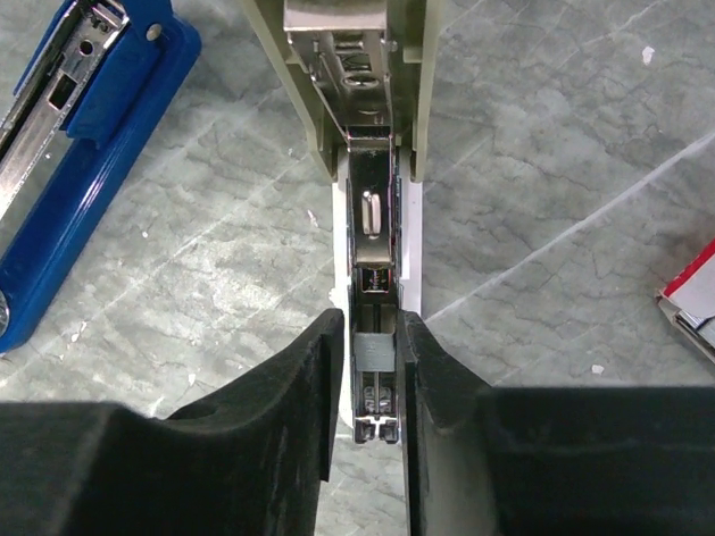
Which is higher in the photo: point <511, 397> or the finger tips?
the finger tips
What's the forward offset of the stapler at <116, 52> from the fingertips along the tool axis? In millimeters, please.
about 57 millimeters
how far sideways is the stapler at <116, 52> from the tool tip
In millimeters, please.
75 millimeters to the left
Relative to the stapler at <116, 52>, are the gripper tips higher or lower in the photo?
lower
